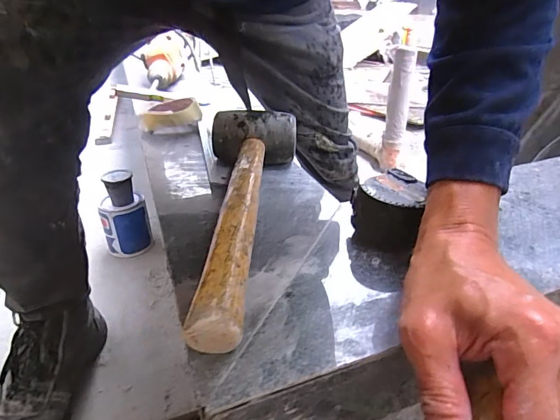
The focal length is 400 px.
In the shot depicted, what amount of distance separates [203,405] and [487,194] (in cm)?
21.5

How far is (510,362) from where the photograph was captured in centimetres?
18.8

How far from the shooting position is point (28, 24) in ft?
1.10

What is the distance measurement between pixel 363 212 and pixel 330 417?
15.6 centimetres

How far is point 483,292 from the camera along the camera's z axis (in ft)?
0.68

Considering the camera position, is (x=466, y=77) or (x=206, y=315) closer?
(x=206, y=315)

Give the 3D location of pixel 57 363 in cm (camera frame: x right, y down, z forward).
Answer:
(-30.9, 21.4, 55.5)

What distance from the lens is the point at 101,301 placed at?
0.77 m

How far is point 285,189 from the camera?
43.4 cm

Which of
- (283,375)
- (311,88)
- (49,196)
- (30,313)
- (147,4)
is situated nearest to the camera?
(283,375)

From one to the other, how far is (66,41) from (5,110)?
0.294ft

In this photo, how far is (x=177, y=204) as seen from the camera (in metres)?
0.96

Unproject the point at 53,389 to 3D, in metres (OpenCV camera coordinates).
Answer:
(-0.309, 0.245, 0.545)

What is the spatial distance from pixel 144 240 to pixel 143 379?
0.38 metres

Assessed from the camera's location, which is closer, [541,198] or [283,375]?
[283,375]

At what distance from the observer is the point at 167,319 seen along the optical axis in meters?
0.74

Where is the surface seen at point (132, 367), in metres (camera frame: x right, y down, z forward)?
(-0.241, 0.259, 0.654)

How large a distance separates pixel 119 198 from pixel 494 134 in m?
0.80

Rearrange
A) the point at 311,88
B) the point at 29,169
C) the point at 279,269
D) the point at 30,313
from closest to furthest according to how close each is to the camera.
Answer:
the point at 279,269, the point at 29,169, the point at 30,313, the point at 311,88

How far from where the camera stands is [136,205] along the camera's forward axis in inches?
36.04

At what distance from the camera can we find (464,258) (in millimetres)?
230

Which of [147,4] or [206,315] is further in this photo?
[147,4]
